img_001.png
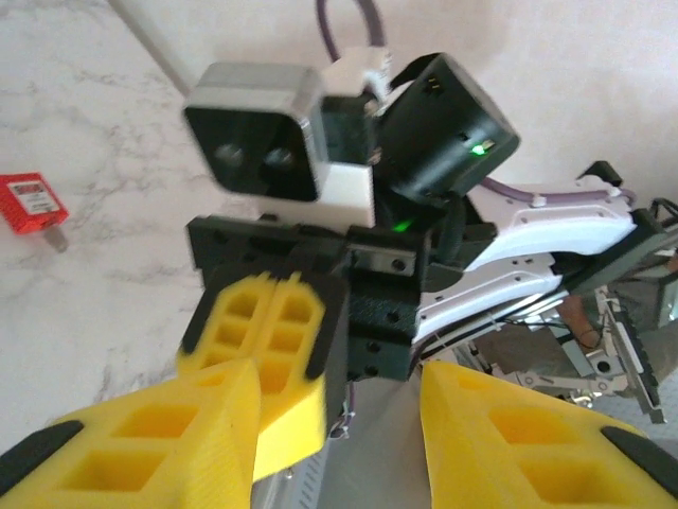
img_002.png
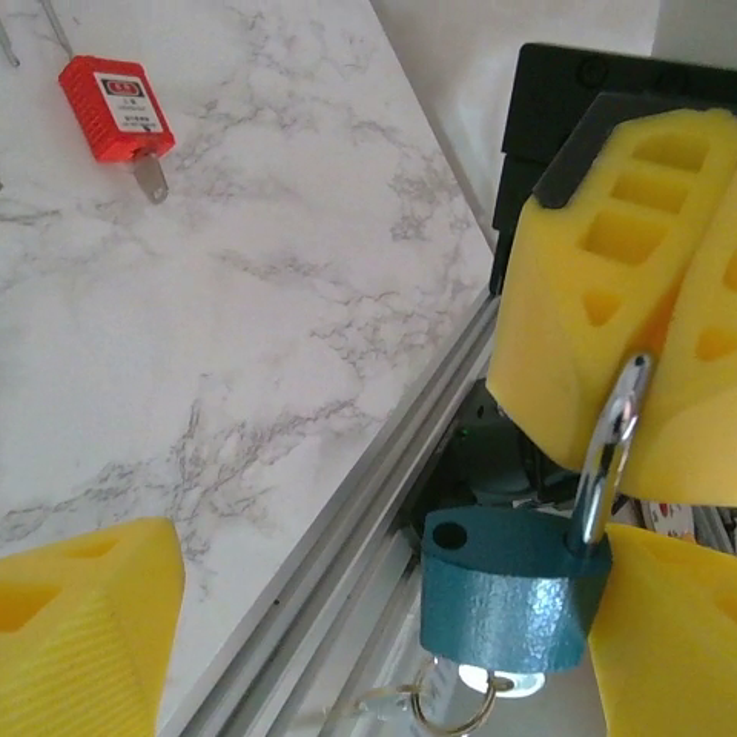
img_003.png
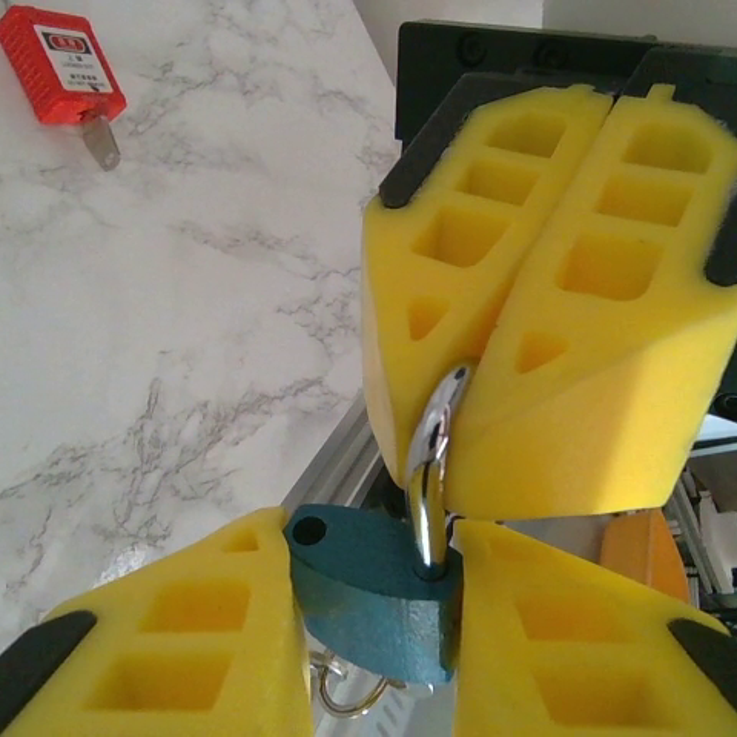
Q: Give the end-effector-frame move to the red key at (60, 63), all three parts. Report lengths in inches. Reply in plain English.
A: Head 5.8 in left, 2.3 in up and 9.1 in forward.
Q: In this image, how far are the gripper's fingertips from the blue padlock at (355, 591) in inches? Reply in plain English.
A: 0.7 in, roughly.
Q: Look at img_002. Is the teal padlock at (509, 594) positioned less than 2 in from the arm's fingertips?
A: yes
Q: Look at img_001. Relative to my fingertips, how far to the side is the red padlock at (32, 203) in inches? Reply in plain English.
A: Roughly 10.0 in left for the red padlock at (32, 203).
